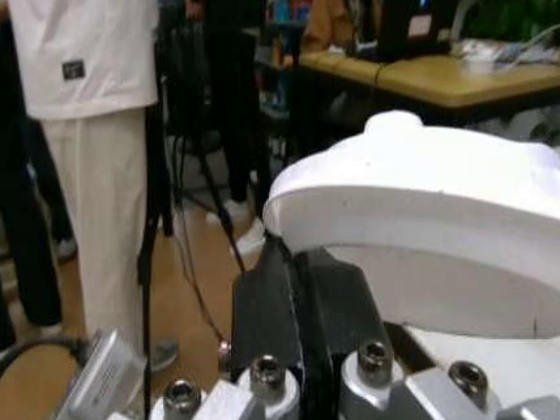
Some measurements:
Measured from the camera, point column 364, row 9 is 2.110 m away.
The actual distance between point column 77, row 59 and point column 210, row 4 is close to 1.060 m.
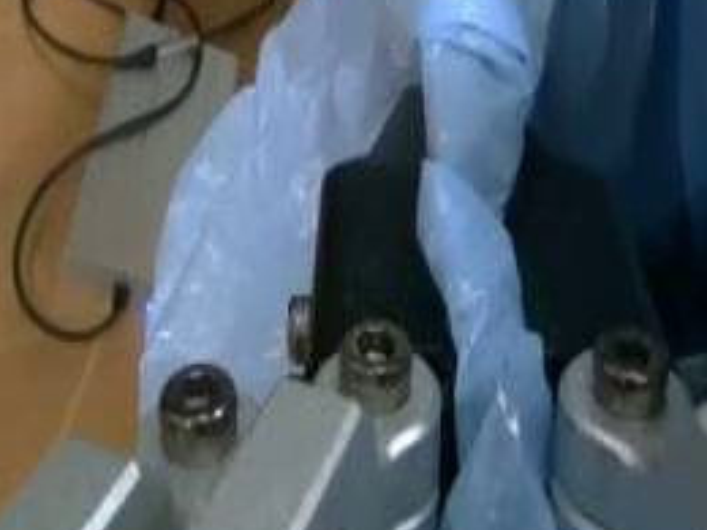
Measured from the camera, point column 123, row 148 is 0.908 m away.
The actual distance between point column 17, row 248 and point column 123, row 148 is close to 0.127 m.
